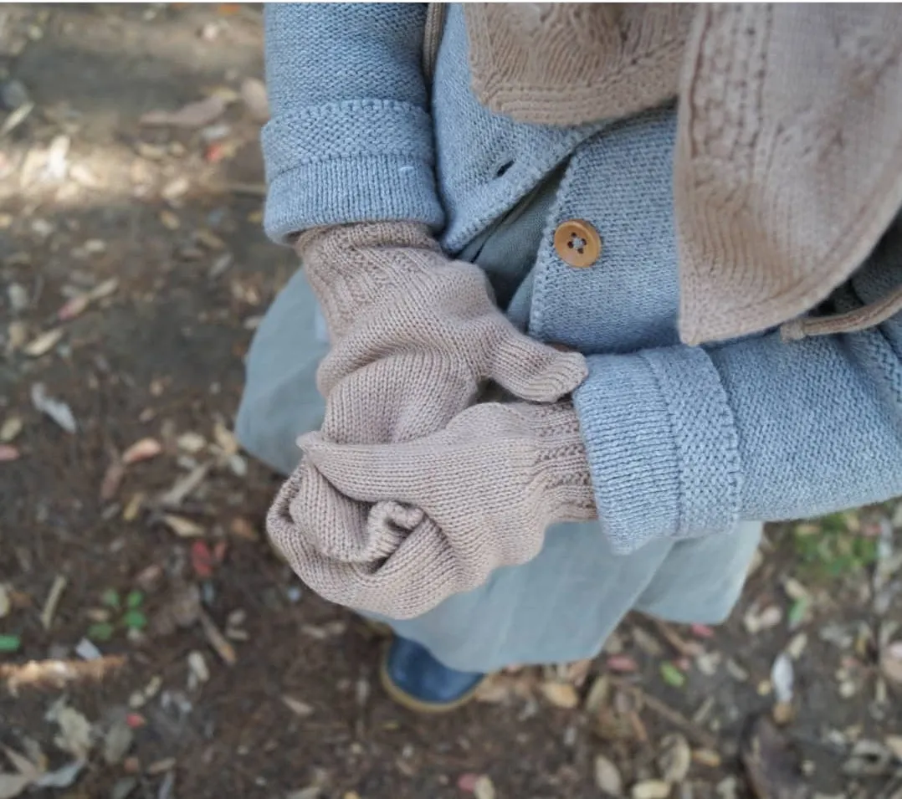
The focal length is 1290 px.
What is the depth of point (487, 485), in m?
0.54
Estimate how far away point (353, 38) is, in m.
0.59
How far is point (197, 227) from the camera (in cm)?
114.3
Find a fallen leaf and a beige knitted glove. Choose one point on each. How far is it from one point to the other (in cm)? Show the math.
Fallen leaf: at (188, 114), depth ≈ 120.8 cm
Beige knitted glove: at (432, 507), depth ≈ 53.8 cm
Offset in the image plane ≈ 39.2 cm
Depth offset = 120.8 - 53.8 = 67.0 cm
Total distance = √(offset in the image plane² + depth offset²) = √(39.2² + 67.0²) = 77.6 cm
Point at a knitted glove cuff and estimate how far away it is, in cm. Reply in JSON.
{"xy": [561, 462], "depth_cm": 55.5}
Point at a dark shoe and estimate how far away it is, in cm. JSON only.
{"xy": [425, 679], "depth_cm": 91.1}
